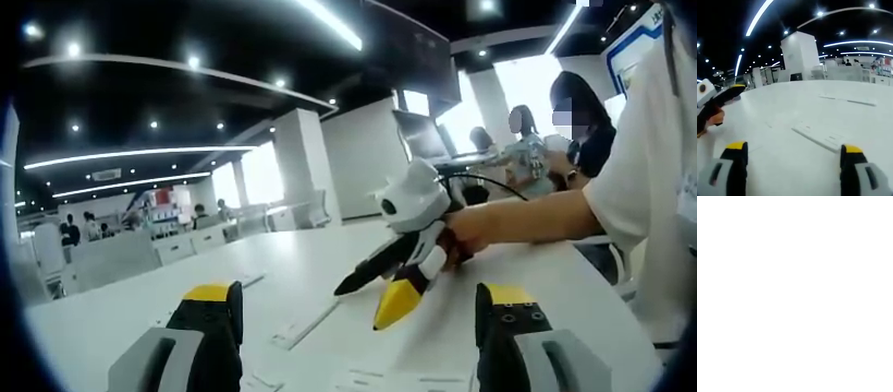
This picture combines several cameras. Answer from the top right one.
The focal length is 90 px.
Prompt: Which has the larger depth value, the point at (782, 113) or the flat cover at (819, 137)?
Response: the point at (782, 113)

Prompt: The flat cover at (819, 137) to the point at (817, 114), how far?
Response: 3.7 inches

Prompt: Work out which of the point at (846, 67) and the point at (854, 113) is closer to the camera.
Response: the point at (854, 113)

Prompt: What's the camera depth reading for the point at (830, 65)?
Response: 83.3 inches

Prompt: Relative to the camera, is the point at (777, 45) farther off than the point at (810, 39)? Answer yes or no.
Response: yes

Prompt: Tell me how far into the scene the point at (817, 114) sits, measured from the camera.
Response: 9.2 inches

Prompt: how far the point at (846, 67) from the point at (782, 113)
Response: 39.0 inches

